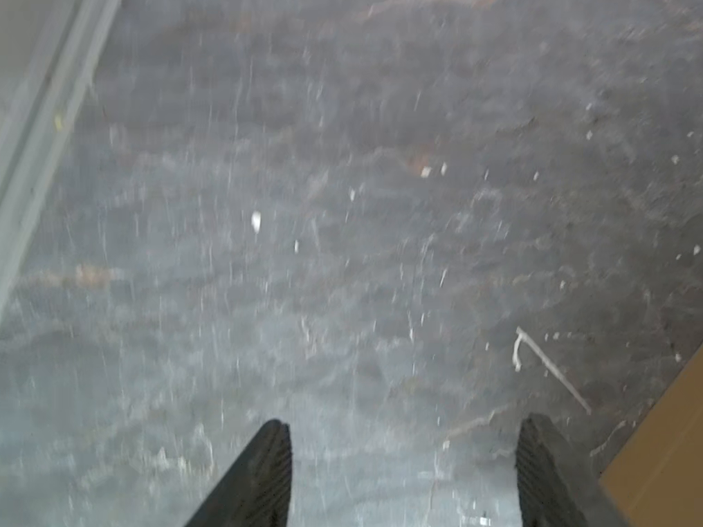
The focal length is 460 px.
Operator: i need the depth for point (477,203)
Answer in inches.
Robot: 13.5 in
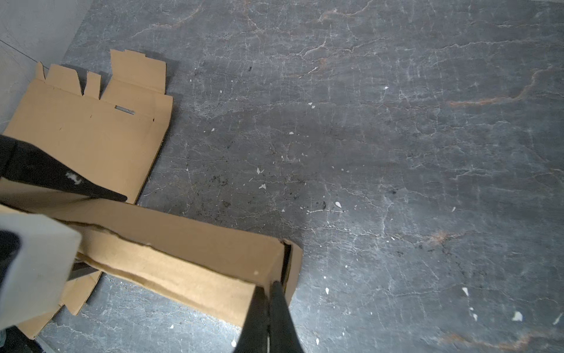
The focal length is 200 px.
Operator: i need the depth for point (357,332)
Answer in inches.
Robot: 9.4 in
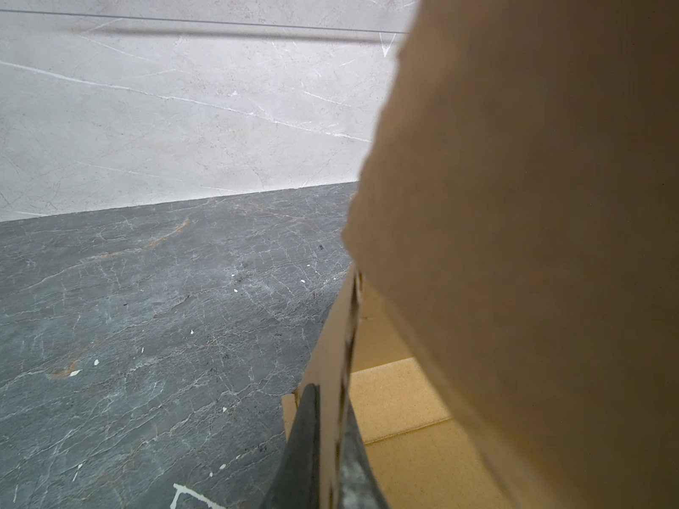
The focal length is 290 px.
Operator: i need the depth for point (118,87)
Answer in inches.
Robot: 14.1 in
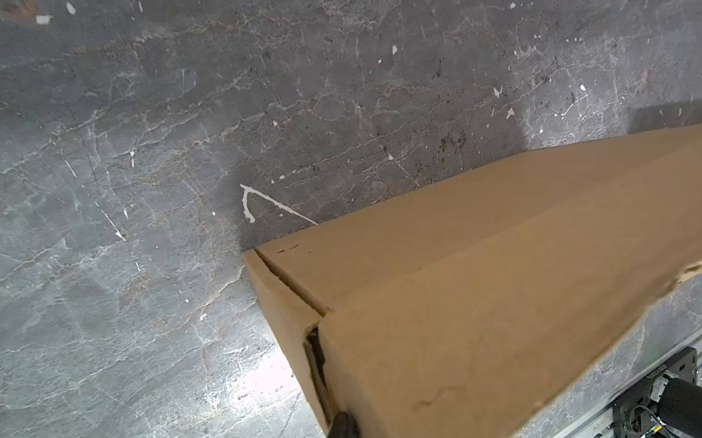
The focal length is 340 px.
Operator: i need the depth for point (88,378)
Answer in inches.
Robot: 8.2 in
